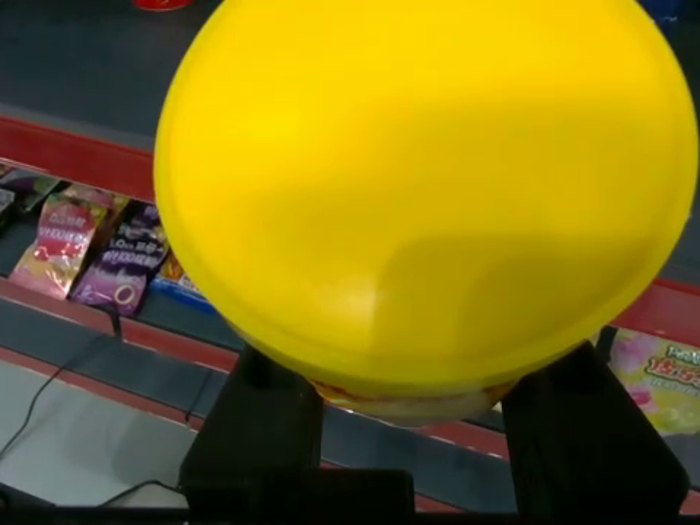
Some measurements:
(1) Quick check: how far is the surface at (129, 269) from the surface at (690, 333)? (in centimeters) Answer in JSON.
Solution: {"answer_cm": 74}
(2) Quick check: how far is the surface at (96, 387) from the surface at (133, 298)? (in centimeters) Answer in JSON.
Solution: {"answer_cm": 49}
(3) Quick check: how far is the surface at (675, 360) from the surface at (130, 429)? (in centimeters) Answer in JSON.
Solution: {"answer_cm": 112}
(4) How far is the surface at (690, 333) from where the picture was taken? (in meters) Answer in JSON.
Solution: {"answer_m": 0.29}
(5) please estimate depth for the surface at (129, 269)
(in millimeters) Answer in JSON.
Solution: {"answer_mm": 773}
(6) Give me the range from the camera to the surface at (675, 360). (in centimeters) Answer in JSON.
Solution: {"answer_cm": 53}
